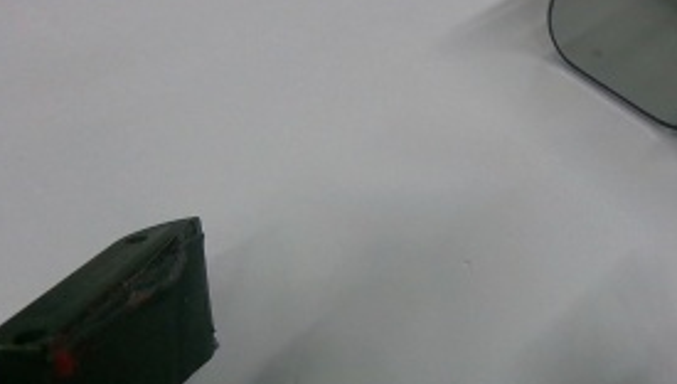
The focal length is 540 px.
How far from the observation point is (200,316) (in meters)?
0.09

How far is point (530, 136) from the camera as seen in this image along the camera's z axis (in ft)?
0.48

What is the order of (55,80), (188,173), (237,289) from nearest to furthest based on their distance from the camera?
(237,289) → (188,173) → (55,80)

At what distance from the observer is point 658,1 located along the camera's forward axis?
129 millimetres

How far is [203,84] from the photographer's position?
165 millimetres

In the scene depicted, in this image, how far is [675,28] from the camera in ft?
0.42

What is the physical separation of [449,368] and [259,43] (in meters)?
0.12

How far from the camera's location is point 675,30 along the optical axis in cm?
12.9

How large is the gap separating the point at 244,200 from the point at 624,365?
9.6 cm

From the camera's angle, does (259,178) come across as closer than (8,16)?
Yes

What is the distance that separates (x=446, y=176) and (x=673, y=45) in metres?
0.07

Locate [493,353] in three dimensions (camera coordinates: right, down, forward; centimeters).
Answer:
(3.3, 3.4, 10.9)

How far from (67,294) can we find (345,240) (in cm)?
7.0

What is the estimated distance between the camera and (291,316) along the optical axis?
11.8cm

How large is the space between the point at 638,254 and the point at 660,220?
0.01 m

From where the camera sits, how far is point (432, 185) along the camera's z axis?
13.8 centimetres

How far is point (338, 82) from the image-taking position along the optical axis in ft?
0.54

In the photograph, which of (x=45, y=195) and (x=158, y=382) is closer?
(x=158, y=382)

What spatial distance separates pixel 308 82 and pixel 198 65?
0.03m

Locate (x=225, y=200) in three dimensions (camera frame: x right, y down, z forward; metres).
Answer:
(-0.028, 0.002, 0.138)

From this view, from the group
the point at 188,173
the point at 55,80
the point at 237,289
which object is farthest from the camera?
the point at 55,80

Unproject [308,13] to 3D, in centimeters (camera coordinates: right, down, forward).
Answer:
(-0.9, -5.9, 18.5)

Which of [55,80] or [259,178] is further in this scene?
[55,80]
